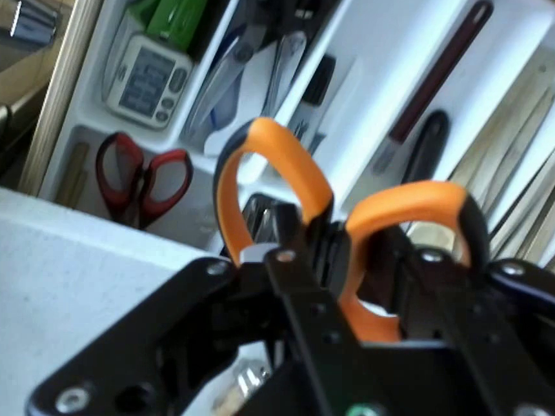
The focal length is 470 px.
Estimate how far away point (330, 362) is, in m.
0.081
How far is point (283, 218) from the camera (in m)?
0.153
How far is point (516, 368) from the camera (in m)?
0.079
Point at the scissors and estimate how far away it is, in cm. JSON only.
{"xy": [131, 189], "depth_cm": 47.9}
